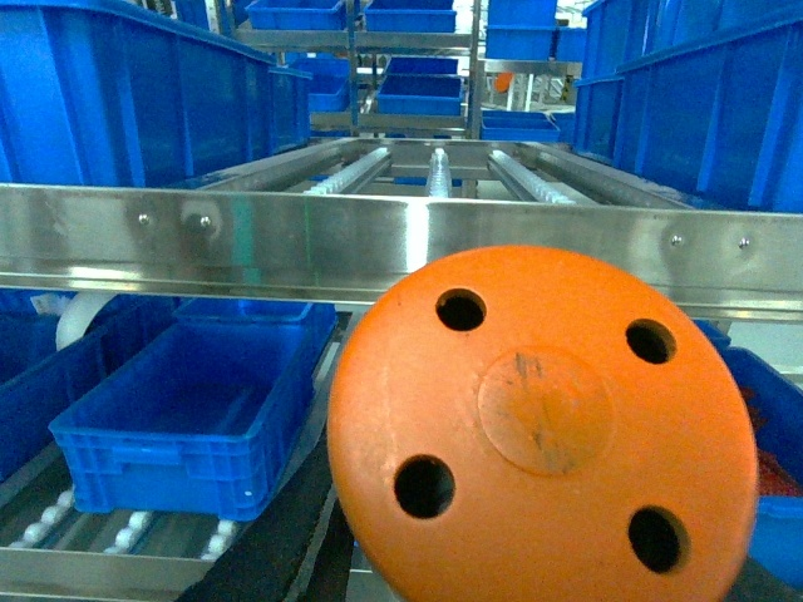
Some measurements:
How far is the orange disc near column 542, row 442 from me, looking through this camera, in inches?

The depth is 2.8 inches.

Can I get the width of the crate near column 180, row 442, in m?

Maybe 0.412 metres.

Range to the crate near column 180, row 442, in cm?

Its depth is about 73.5 centimetres.

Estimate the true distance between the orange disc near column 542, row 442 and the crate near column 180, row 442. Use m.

0.772 metres or so.

